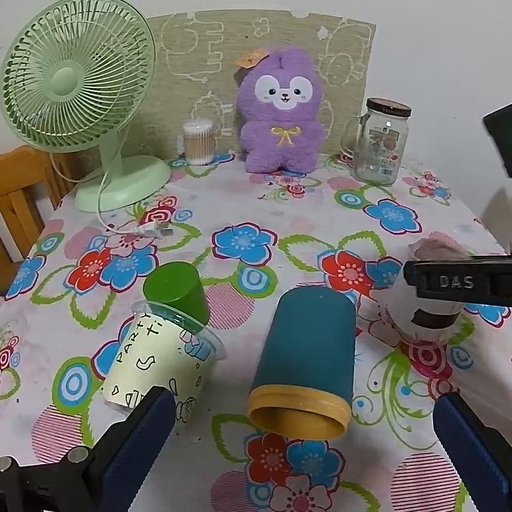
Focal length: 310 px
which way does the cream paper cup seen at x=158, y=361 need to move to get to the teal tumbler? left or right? right
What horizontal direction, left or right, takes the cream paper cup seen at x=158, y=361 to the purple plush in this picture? right
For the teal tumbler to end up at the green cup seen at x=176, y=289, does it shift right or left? left
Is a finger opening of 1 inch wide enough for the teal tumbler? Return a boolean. false
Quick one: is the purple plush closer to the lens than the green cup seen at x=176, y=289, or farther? farther
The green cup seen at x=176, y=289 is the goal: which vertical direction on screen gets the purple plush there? down
